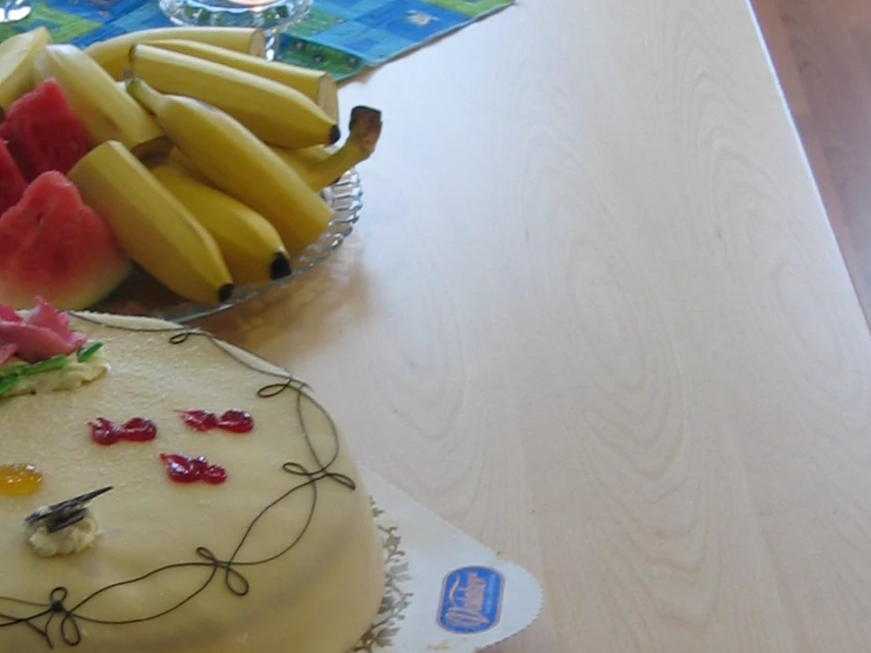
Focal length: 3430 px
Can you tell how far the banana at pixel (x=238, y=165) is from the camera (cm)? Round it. 165
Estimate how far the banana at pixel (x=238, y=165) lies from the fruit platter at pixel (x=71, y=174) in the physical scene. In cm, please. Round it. 8
